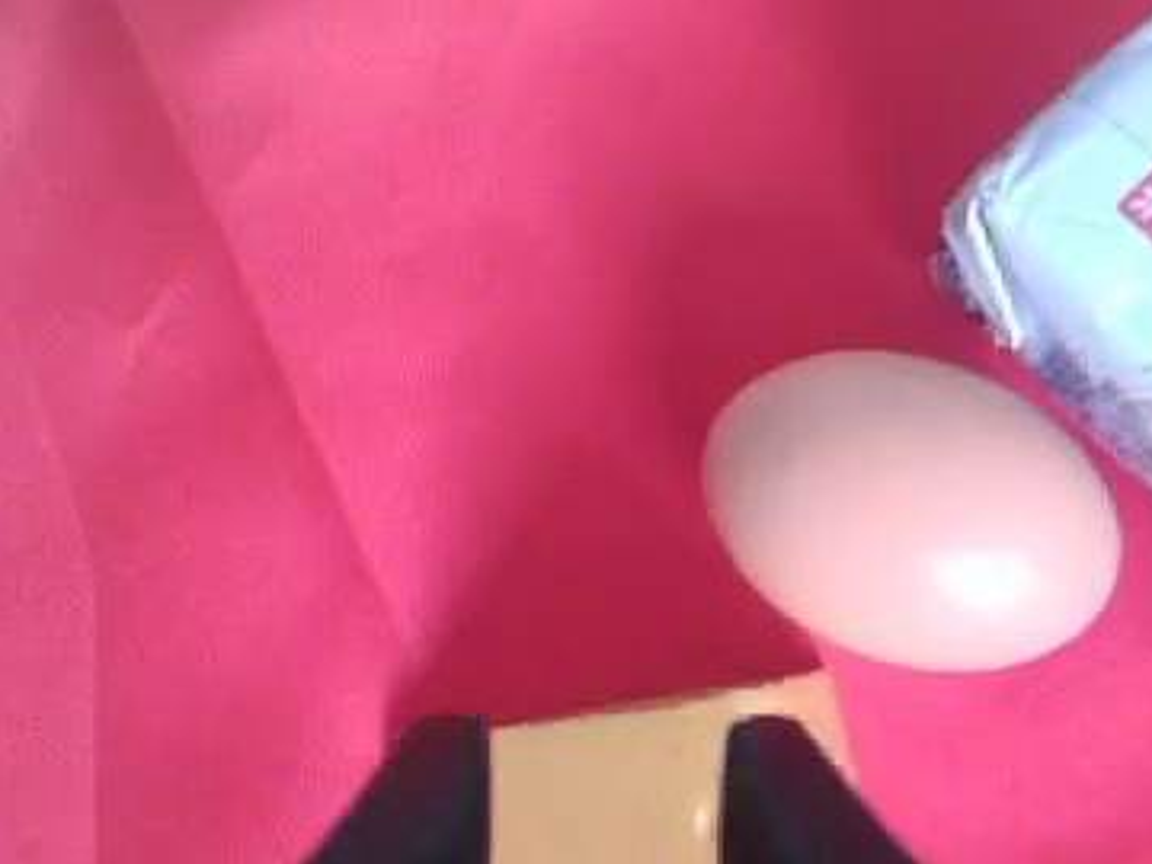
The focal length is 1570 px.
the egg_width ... 0.06 meters.
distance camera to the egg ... 0.21 meters.
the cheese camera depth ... 0.21 meters.
